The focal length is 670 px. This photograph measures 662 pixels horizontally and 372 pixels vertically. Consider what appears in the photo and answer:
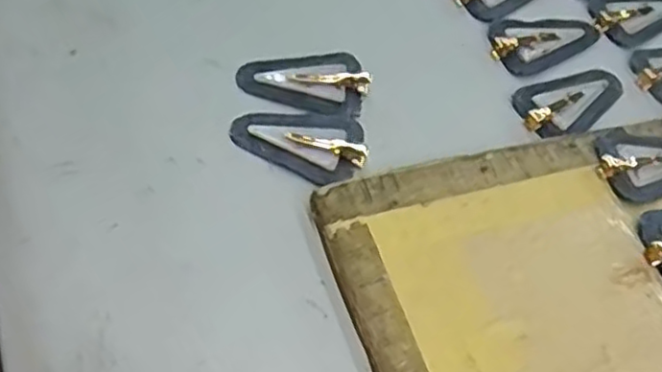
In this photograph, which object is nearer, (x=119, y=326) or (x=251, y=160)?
(x=119, y=326)

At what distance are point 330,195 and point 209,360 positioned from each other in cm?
9.5

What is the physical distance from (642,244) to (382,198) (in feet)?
0.417

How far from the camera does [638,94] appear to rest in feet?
1.278

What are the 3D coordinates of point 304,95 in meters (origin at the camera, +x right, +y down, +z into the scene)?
(-0.014, -0.048, 0.365)

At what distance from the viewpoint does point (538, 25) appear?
0.410 m

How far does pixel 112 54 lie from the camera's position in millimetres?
376

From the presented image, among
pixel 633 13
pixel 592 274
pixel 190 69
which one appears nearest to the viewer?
pixel 592 274

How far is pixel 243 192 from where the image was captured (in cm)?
33.1

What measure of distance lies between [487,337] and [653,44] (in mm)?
227

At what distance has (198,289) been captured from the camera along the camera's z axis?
306mm

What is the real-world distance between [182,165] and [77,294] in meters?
0.081

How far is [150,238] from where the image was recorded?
0.319 m

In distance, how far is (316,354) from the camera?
0.293 m

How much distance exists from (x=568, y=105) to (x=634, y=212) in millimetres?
73

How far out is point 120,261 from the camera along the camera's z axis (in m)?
0.310

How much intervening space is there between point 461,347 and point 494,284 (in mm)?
36

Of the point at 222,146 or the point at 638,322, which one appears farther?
the point at 222,146

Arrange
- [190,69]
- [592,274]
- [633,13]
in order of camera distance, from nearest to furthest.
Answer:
[592,274] → [190,69] → [633,13]

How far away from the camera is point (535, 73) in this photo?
0.390 m

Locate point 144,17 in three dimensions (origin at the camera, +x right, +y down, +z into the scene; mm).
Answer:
(-106, -95, 386)

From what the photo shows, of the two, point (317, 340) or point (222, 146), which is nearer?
point (317, 340)

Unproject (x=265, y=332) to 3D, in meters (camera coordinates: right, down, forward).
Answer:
(-0.029, 0.065, 0.297)
